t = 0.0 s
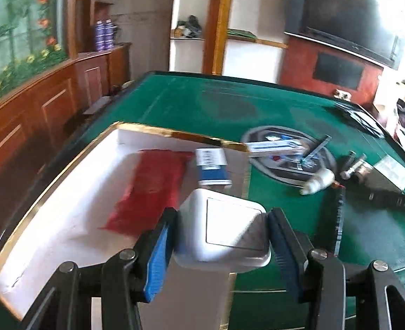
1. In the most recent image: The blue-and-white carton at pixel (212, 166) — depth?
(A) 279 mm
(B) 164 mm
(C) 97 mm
(A) 279 mm
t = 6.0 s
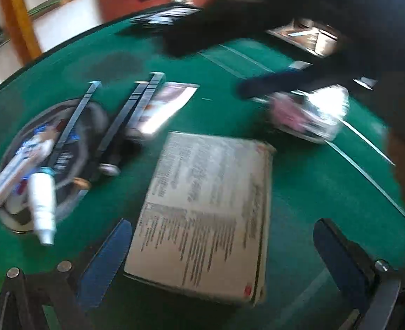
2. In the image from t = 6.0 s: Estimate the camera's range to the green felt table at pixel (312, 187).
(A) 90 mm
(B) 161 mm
(B) 161 mm
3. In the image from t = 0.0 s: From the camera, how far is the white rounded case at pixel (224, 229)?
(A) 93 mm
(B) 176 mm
(A) 93 mm
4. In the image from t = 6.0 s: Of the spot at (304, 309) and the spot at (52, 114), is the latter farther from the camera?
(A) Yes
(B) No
(A) Yes
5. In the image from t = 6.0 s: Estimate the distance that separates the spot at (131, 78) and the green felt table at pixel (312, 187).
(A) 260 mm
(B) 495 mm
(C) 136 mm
(A) 260 mm
